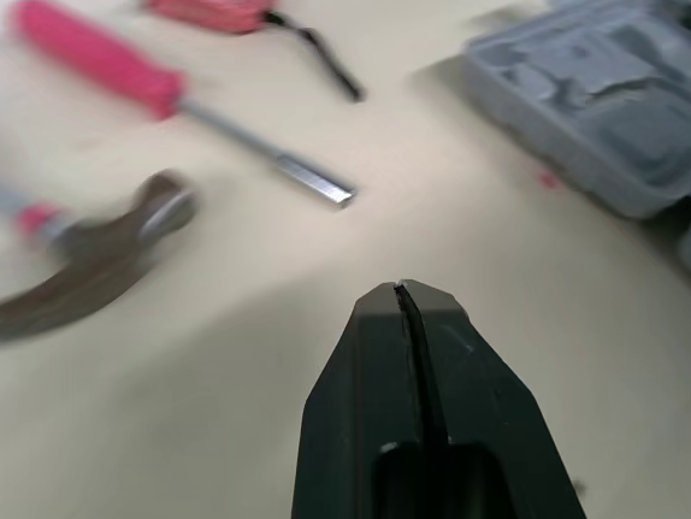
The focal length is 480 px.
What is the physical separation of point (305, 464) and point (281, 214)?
12.9 cm

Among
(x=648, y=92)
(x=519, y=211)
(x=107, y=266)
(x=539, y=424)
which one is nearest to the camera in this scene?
(x=539, y=424)

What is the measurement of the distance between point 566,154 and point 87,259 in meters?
0.19

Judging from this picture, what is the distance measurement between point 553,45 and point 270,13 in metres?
0.15

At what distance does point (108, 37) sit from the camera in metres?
0.20

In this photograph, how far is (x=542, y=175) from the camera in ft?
0.70

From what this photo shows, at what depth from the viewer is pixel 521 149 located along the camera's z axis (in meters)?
0.22

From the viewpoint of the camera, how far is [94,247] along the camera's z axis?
0.478 ft

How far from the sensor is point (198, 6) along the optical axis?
226mm

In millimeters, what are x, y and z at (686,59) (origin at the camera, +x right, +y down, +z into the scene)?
(206, -121, 276)

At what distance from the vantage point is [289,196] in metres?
0.19

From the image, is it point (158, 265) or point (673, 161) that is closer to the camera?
point (158, 265)

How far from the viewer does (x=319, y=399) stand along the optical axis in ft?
0.22

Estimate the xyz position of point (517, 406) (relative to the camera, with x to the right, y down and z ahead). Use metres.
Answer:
(0.023, 0.020, 0.063)

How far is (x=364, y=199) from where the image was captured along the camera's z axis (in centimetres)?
19.0

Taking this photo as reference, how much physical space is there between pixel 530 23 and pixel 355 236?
6.41 inches

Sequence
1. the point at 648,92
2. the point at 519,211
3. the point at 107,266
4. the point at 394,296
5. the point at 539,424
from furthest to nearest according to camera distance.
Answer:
the point at 648,92, the point at 519,211, the point at 107,266, the point at 394,296, the point at 539,424

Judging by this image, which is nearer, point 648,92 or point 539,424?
point 539,424

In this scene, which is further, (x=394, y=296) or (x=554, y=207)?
(x=554, y=207)

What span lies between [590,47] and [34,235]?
0.28 metres

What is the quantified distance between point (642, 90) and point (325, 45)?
0.17 meters

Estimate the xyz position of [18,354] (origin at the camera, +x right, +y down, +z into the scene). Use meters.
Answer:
(-0.095, 0.028, 0.140)

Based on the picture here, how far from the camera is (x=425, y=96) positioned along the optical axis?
23.5 centimetres
